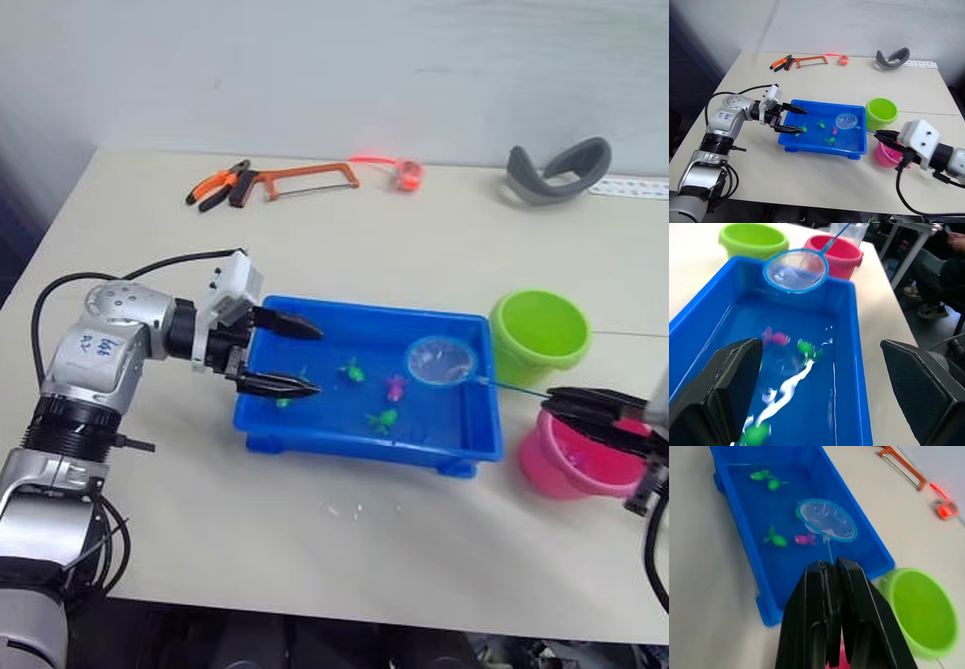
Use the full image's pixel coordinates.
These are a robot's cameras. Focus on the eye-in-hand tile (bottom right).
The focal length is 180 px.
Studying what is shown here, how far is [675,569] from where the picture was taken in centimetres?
21.4

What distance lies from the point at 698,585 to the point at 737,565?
0.160 feet

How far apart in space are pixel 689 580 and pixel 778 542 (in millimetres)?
117

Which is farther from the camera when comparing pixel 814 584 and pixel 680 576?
pixel 680 576

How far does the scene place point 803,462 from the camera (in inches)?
13.77

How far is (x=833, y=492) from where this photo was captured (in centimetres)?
30.9

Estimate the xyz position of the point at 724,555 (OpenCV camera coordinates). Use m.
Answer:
(-0.122, -0.002, 0.236)

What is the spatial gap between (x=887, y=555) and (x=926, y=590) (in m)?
0.084

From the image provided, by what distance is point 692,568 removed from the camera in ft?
0.721

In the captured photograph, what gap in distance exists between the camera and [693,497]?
259 millimetres

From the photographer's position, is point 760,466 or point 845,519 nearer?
point 845,519

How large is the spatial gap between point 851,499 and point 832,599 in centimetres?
24.9

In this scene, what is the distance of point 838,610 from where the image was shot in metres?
0.062

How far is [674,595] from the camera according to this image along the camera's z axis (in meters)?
0.201

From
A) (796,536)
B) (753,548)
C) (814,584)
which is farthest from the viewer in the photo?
(796,536)

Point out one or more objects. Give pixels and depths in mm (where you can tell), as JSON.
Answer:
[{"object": "pink fish", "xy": [806, 539], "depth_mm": 276}, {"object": "hoop", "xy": [827, 521]}]

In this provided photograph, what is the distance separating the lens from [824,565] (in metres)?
0.080

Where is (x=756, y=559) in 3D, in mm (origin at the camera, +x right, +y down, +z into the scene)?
(-65, 3, 191)
